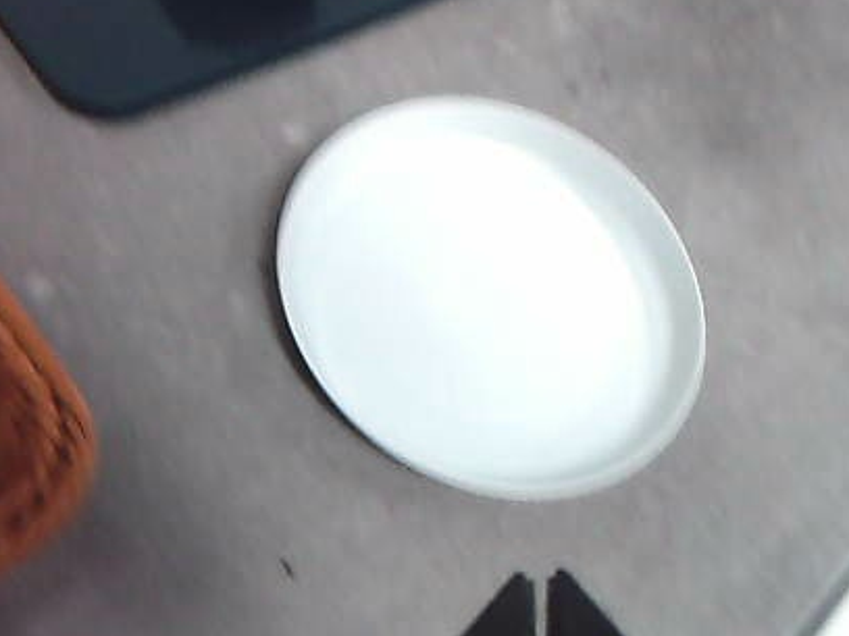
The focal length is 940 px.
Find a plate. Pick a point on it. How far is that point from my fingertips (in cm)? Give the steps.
Where the fingertips would meet: pixel (549, 599), depth ~ 12.3 cm
Plate: pixel (492, 298), depth ~ 41.3 cm
Forward = object depth - fingertip depth = 41.3 - 12.3 = 29.0 cm
Right of the fingertips ~ -2.3 cm
Down from the fingertips ~ -6.3 cm
Distance = sqrt(forward**2 + right**2 + down**2) = sqrt(29.0**2 + (-2.3)**2 + (-6.3)**2) = 29.8 cm
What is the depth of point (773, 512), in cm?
42.0
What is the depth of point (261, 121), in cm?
41.5
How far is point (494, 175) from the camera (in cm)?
44.1
